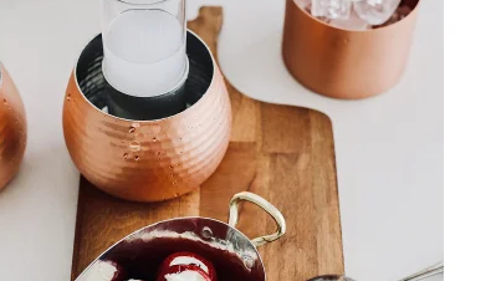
> Say the depth of pixel (250, 272). (in centimetres)
It's 73.8 centimeters away.
> Tell me the distance from the camera to pixel (381, 131). (in centimetres)
Looks like 86.3 centimeters.
> How much distance separates the camera from the hammered copper vessel at pixel (147, 141) (centimetres)?
Depth: 76.4 centimeters.
> Estimate the camera's range to the glass cylinder insert at pixel (143, 20). (in centimetres)
Around 75.9 centimeters.
> What's the distance to pixel (123, 272) from the camera position (centimetres)?
The depth is 74.4 centimeters.
> i need the depth for pixel (165, 136)
(in centimetres)
Maybe 76.4 centimeters.
